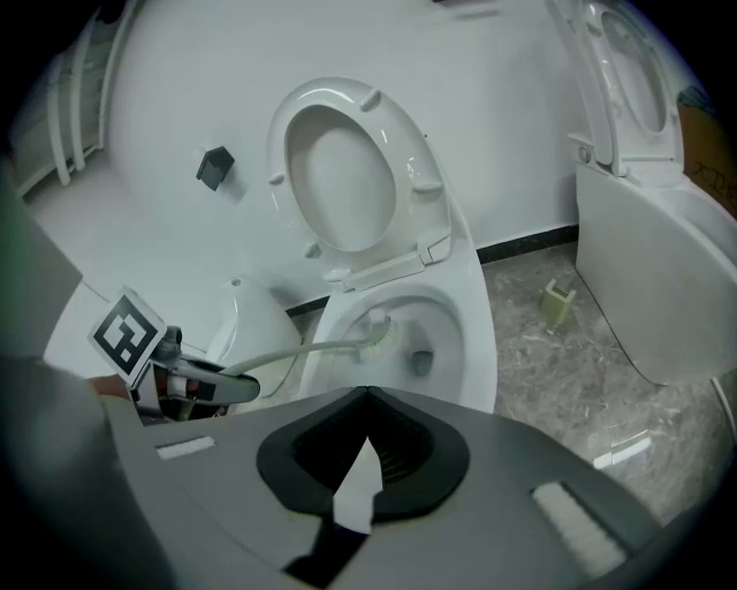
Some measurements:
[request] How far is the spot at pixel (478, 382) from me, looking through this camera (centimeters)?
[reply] 17.2 centimeters
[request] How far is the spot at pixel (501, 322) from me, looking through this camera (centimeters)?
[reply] 54.6 centimeters
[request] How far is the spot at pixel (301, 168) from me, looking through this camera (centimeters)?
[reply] 33.3 centimeters
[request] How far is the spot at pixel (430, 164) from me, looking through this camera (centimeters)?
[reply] 24.1 centimeters
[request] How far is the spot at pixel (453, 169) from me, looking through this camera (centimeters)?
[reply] 51.0 centimeters
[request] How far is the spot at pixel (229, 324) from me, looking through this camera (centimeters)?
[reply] 83.9 centimeters
